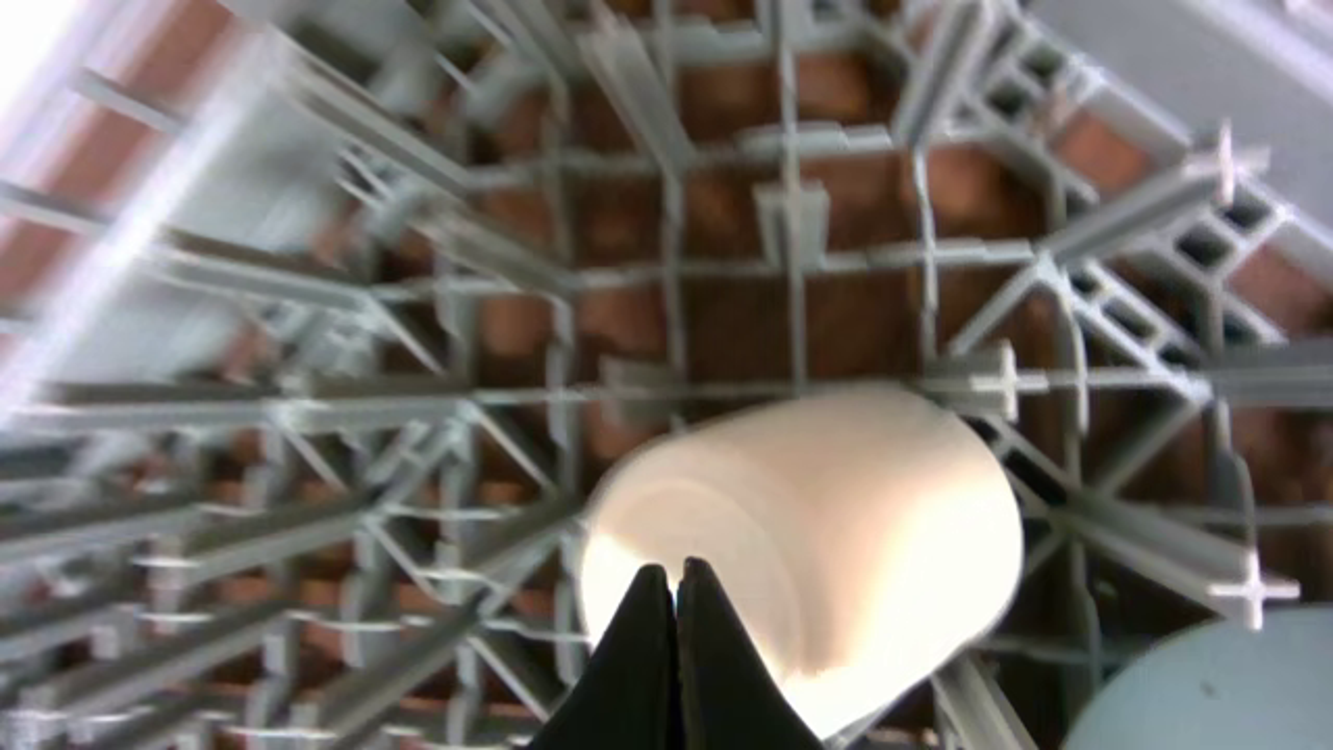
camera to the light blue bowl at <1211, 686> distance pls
5.6 in.
